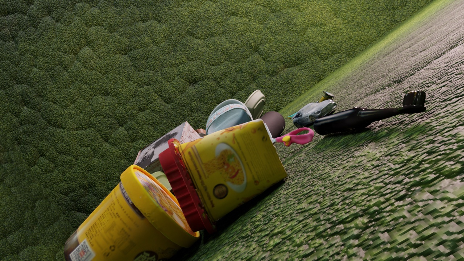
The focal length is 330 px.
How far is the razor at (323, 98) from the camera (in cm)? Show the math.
Edge pixels: (287, 116), (332, 94)
True size parallel to the image plane ≈ 12.9 cm
Size in pixels = √((332 − 287)² + (116 − 94)²) = 50 px
Depth = focal length × true size / size in pixels = 330 × 12.9 / 50 = 85.1 cm
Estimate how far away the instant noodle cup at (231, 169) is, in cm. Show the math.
Edge pixels: (174, 194), (275, 147)
True size parallel to the image plane ≈ 13.7 cm
Size in pixels = √((275 − 174)² + (194 − 147)²) = 111 px
Depth = focal length × true size / size in pixels = 330 × 13.7 / 111 = 40.7 cm
